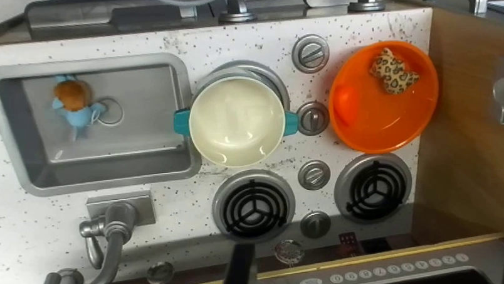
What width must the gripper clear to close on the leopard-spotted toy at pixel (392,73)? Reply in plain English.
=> It measures about 4.2cm.
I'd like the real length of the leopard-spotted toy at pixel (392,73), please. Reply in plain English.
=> 6.6cm, roughly.
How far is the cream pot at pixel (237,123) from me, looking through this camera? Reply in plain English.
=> It's about 64.7cm away.
